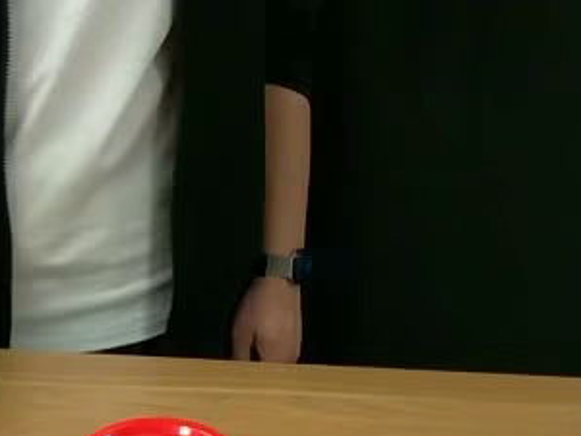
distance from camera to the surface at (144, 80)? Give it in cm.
About 62.9 cm.
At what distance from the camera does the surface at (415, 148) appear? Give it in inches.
The camera is 34.1 in from the surface at (415, 148).
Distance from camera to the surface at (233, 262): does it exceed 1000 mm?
Nope
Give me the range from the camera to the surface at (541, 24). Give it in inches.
Maybe 33.7 in.
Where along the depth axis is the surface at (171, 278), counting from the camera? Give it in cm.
Approximately 68.7 cm.
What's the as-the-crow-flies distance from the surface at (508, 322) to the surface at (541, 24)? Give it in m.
It's about 0.345 m.
